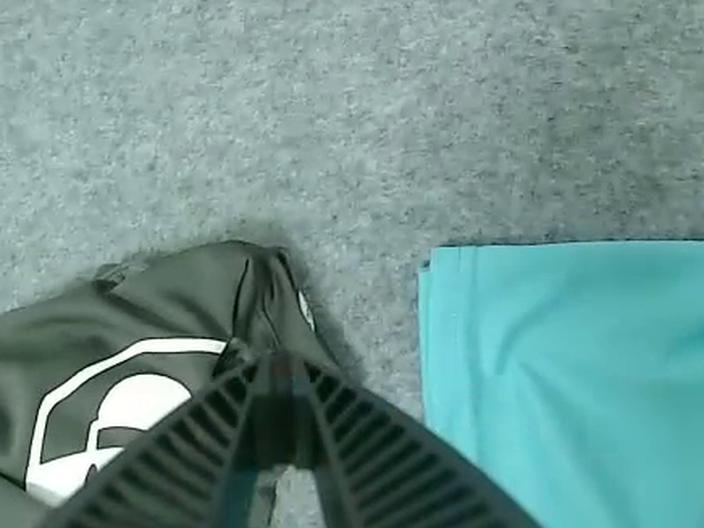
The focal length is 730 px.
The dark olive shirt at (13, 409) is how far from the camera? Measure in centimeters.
27.6

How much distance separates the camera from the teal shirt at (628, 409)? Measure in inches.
11.4

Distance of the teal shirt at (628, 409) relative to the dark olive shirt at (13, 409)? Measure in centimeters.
23.6

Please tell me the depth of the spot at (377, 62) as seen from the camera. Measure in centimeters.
33.7

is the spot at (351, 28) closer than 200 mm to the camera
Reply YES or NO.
NO

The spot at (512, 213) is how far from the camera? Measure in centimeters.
31.3

